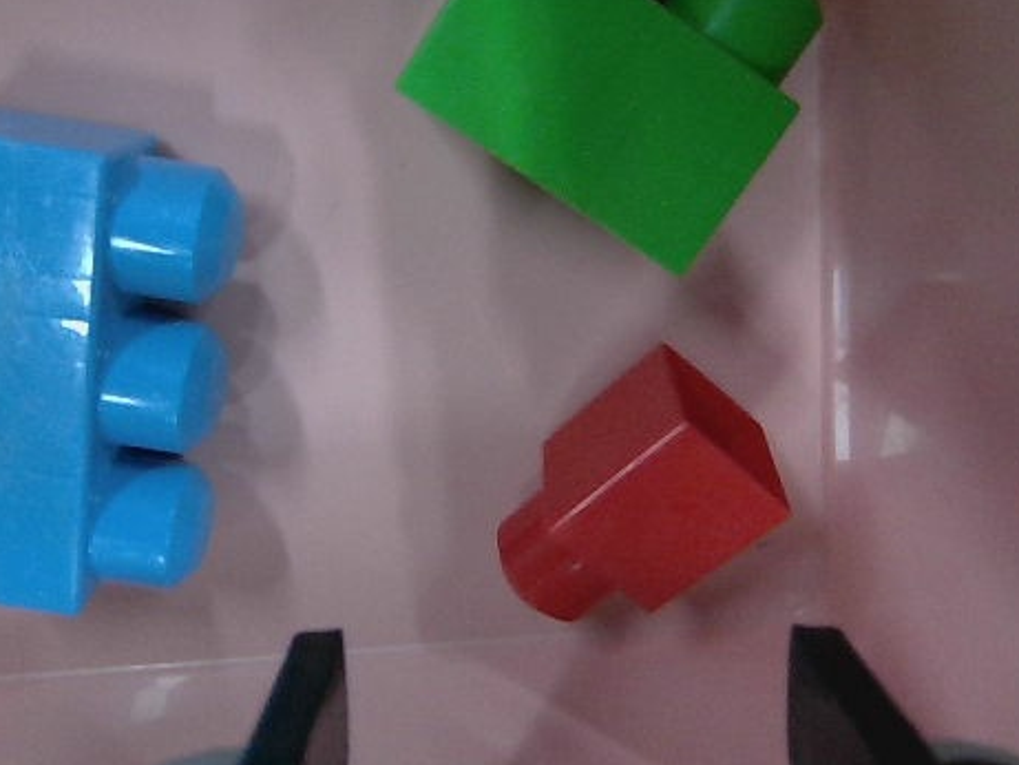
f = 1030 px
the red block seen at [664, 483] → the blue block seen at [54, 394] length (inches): 4.6
